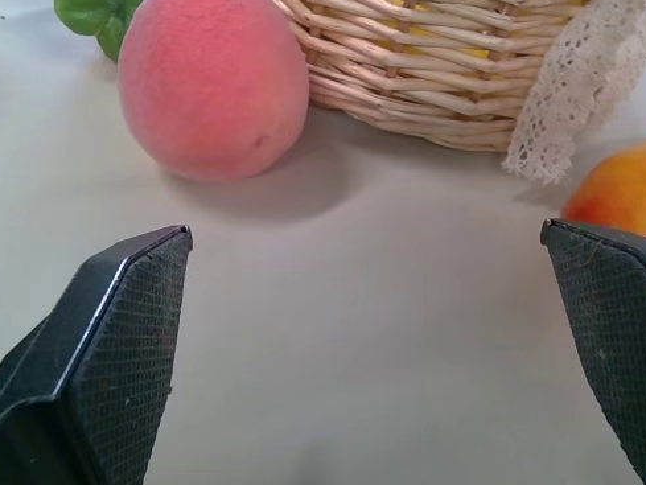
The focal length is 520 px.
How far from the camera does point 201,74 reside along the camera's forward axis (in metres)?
0.165

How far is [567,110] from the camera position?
193 millimetres

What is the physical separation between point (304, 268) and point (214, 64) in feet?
0.255

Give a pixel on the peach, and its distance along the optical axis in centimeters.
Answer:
(215,77), 16.7 centimeters

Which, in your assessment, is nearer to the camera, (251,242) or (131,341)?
(131,341)

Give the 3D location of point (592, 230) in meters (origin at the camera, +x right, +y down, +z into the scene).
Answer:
(0.046, -0.002, 0.089)

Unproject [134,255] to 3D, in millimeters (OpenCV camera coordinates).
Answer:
(-28, 2, 77)

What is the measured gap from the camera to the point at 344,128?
9.50 inches

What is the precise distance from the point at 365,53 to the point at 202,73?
66 millimetres

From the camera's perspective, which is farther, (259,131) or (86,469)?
(259,131)

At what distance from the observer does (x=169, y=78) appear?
0.537 feet

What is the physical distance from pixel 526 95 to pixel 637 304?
0.145 metres

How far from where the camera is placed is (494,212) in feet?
0.728

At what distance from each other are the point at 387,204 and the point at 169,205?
3.47 inches

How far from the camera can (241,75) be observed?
0.169 metres

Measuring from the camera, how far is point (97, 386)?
6.2 cm

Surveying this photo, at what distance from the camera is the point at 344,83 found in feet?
0.692
